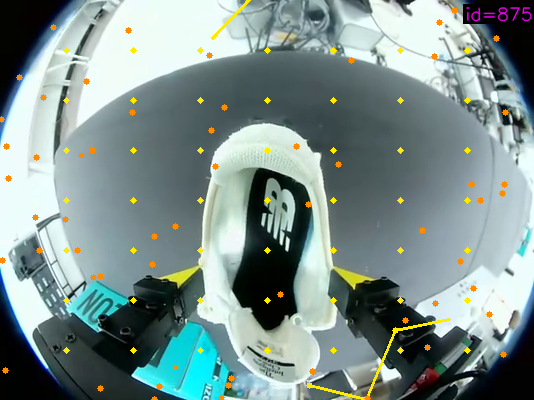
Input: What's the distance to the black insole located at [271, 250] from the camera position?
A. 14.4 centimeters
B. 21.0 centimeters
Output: A
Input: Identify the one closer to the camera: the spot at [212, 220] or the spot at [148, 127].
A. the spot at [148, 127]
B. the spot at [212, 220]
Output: B
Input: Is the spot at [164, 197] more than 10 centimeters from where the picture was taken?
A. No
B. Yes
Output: B
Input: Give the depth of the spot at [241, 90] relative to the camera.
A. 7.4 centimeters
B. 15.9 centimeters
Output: B
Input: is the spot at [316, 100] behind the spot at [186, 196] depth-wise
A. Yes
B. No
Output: B
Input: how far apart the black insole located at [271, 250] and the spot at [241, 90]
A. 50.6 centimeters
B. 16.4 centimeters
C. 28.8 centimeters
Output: B
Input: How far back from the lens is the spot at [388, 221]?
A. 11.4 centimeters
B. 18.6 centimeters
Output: B
